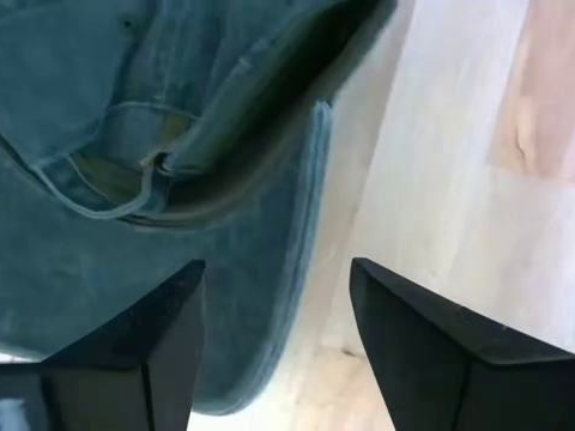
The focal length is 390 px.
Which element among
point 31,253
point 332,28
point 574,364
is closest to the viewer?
point 574,364

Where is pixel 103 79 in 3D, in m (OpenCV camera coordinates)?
(-0.083, -0.062, 0.168)

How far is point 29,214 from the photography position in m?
0.157

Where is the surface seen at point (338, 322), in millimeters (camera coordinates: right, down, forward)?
(21, 46, 171)

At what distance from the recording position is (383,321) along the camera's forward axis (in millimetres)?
88

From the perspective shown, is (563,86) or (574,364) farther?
(563,86)

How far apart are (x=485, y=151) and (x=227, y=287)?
0.120m

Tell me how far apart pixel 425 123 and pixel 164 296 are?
0.138 meters

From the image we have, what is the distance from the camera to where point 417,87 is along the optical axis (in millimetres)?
174

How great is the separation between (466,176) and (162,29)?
14.8cm

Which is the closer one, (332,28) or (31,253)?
(332,28)

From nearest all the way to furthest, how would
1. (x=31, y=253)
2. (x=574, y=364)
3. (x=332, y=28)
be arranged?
(x=574, y=364), (x=332, y=28), (x=31, y=253)

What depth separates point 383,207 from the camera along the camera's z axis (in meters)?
0.172

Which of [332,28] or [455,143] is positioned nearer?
[332,28]

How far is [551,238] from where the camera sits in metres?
0.164

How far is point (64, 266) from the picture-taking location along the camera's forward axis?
0.166m

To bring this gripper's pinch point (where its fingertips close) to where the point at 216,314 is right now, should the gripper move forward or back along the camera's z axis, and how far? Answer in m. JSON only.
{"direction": "forward", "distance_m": 0.042}

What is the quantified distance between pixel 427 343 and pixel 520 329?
115 millimetres

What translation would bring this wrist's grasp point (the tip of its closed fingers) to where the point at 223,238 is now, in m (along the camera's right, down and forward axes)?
(-0.025, -0.009, 0.041)

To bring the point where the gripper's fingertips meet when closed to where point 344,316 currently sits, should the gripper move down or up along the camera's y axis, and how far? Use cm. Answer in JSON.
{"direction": "down", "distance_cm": 2.6}

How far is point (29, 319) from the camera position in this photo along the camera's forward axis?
0.531 feet

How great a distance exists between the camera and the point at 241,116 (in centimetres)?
14.1

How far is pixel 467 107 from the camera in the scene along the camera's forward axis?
0.171 meters

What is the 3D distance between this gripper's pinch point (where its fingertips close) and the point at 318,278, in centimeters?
6.6

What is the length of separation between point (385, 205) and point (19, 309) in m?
0.166

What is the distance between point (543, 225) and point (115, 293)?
182 mm

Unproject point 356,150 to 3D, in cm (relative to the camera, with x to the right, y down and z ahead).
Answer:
(3.0, -2.9, 17.5)
